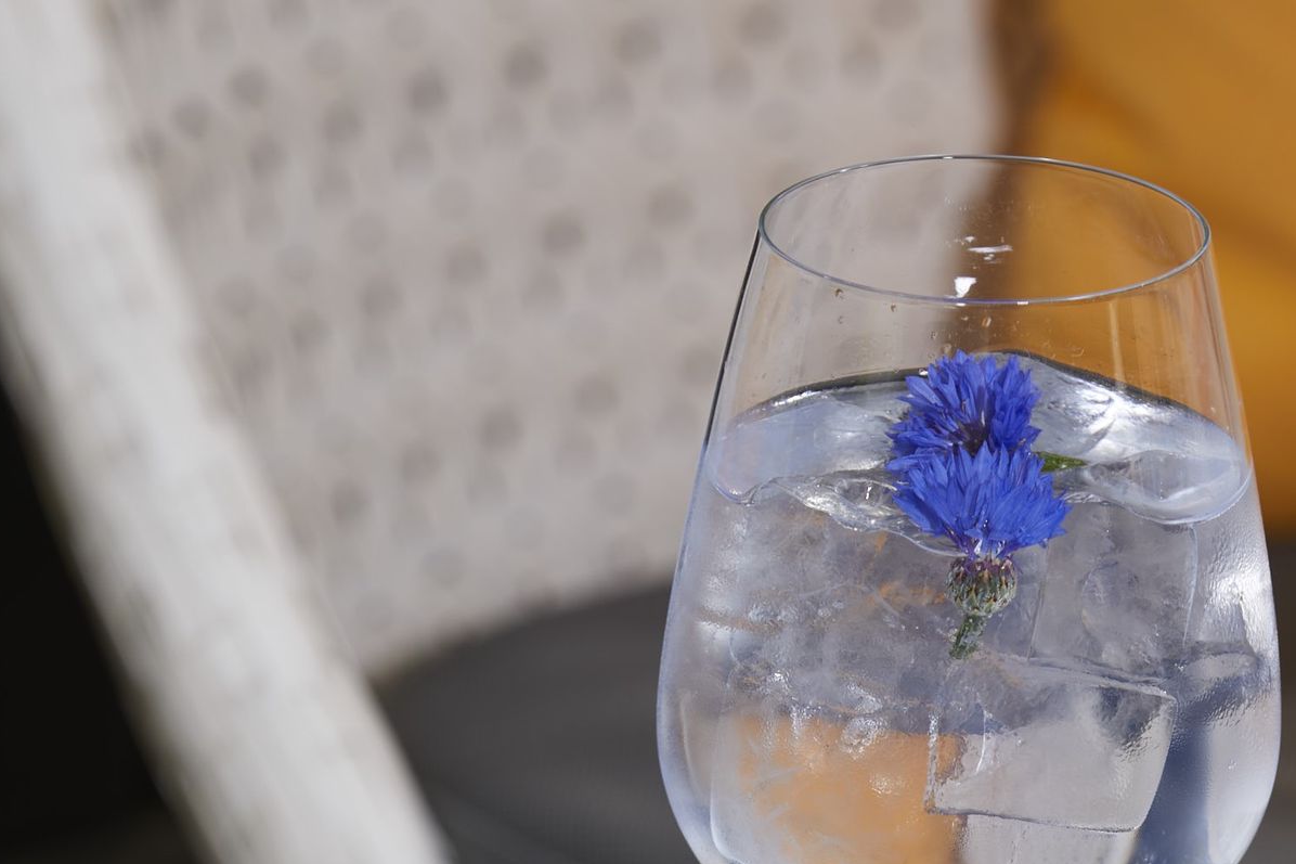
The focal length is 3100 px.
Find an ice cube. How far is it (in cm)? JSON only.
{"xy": [1049, 746], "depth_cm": 45.2}
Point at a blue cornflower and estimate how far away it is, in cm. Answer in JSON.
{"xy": [974, 477], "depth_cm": 43.3}
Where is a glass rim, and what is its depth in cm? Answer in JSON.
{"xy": [1008, 160], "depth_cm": 50.9}
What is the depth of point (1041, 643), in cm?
45.0
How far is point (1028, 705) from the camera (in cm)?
45.0
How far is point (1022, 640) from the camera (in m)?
0.449
